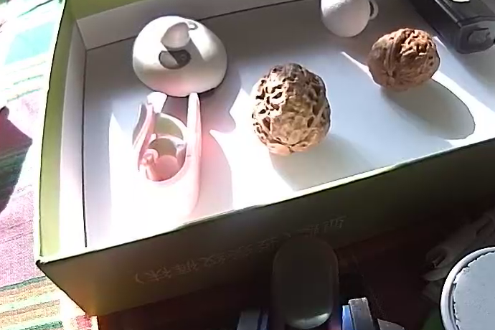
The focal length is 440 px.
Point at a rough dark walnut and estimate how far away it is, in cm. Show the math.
Pixel: (289, 112)
Opposite edges: (280, 65), (298, 151)
Apparent size = sqrt((298 - 280)^2 + (151 - 65)^2) = 88 px
Real size: about 2.9 cm
Distance = focal length * real size / apparent size = 440 * 2.9 / 88 = 14.5 cm
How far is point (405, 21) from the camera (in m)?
0.22
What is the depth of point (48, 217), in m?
0.10
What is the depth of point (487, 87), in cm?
18.7
